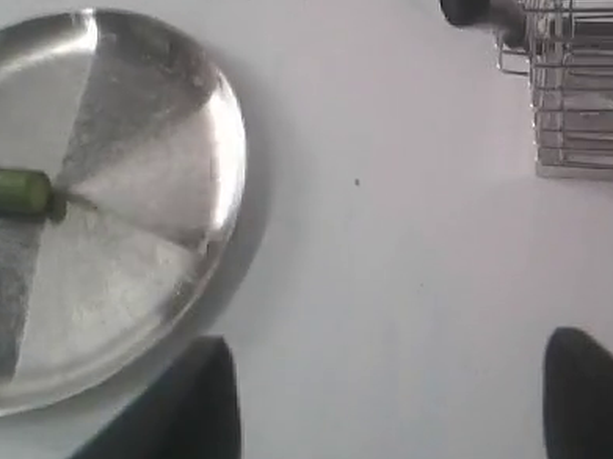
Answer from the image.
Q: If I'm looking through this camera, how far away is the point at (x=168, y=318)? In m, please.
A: 0.438 m.
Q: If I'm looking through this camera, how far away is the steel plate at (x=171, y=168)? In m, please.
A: 0.482 m.
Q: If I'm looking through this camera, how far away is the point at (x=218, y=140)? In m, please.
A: 0.478 m.
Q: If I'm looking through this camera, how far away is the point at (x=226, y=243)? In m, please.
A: 0.450 m.
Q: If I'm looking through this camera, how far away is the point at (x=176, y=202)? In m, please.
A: 0.472 m.
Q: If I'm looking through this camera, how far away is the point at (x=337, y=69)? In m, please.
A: 0.494 m.
